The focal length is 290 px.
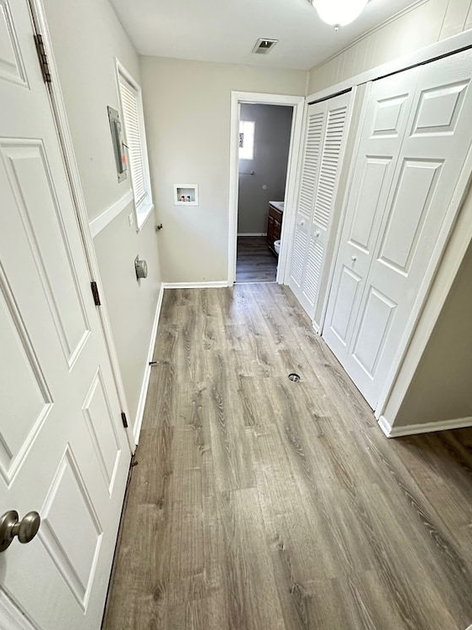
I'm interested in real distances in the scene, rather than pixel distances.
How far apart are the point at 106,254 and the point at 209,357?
1.36m

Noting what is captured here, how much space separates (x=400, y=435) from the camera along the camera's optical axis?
189 cm

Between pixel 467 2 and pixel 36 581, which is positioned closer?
pixel 36 581

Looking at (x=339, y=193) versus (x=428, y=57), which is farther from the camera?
(x=339, y=193)

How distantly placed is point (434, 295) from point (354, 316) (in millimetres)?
761

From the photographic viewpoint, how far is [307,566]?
1335 millimetres

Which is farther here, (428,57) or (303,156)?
(303,156)

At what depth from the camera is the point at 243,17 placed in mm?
1648

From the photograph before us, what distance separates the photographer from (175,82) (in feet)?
8.62

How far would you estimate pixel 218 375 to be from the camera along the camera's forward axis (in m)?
2.34

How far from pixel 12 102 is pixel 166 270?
2912 millimetres

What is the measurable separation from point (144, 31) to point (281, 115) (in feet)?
12.1

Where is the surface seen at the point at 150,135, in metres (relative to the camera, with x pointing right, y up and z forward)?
(-0.84, 1.78, 2.80)

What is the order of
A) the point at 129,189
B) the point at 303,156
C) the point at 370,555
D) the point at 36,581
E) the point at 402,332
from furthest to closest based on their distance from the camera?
the point at 303,156 → the point at 129,189 → the point at 402,332 → the point at 370,555 → the point at 36,581

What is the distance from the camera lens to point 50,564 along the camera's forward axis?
31.9 inches

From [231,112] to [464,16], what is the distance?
2072mm

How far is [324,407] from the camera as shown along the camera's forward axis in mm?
2094

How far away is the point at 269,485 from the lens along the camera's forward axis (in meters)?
1.63

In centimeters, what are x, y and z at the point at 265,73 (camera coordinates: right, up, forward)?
(29, 236, 269)

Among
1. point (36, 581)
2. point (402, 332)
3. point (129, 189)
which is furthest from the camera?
point (129, 189)

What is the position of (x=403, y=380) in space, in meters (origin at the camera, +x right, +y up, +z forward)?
(1.00, -0.39, 1.73)

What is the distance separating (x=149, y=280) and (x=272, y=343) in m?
1.28

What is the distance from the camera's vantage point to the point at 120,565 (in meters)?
1.33
